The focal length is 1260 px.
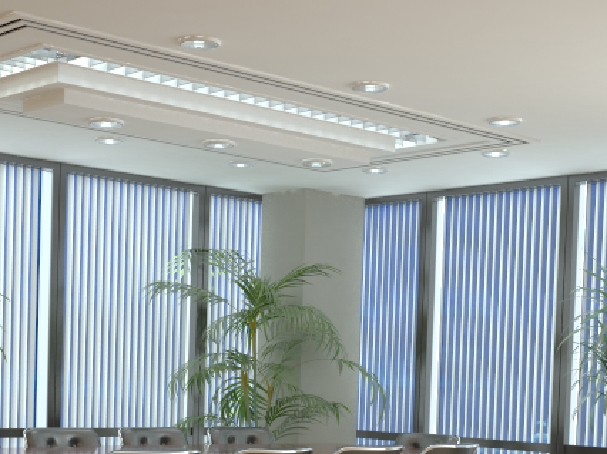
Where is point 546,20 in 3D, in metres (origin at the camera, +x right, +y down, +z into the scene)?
(1.17, -0.98, 6.43)

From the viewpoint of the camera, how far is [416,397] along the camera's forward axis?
38.6ft

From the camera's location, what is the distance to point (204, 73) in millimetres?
7521

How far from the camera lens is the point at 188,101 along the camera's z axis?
26.5 feet

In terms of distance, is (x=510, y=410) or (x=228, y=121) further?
(x=510, y=410)

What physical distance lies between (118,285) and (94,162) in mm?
1187

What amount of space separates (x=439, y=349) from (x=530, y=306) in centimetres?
107

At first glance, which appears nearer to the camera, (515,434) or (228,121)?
(228,121)

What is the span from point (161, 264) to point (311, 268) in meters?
1.48

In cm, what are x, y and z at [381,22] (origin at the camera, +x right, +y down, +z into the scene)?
(37, -99, 648)

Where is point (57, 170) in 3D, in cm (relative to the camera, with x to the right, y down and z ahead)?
(-208, -48, 1075)

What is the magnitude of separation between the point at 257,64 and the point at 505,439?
17.0ft

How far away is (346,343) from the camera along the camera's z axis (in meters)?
12.2

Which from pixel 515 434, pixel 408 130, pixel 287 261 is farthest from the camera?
pixel 287 261

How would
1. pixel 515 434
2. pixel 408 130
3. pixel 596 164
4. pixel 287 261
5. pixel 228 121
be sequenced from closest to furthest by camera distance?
pixel 228 121, pixel 408 130, pixel 596 164, pixel 515 434, pixel 287 261

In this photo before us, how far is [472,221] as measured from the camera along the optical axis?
11.8 m

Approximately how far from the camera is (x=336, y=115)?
8779mm

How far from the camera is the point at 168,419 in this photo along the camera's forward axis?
37.9ft

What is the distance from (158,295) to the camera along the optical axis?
1156 cm

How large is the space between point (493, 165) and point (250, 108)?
282 cm

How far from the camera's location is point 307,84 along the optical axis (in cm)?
778

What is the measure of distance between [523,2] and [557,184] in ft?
16.5

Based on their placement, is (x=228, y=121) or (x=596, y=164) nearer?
(x=228, y=121)
